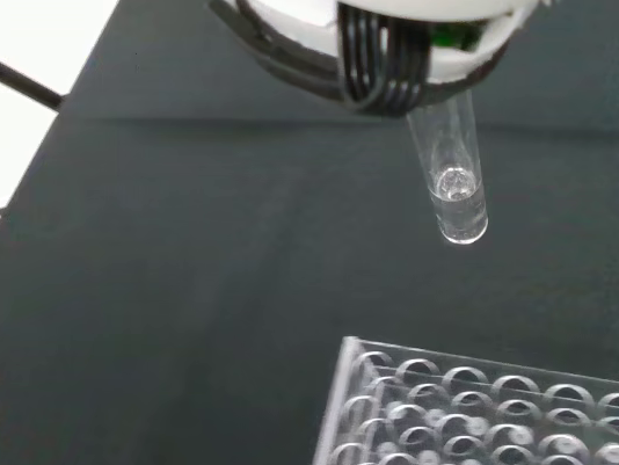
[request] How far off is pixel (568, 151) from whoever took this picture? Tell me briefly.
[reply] 489 millimetres.
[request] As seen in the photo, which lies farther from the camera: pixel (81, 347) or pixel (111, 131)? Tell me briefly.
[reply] Pixel (111, 131) is further away.
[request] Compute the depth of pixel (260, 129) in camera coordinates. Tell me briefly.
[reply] 583 millimetres from the camera.
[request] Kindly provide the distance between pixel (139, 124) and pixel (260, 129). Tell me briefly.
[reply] 118 millimetres or so.
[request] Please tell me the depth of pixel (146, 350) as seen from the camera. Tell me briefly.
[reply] About 499 millimetres from the camera.
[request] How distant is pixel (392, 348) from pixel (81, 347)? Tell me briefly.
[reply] roughly 246 millimetres
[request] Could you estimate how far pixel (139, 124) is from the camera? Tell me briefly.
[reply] About 626 millimetres.
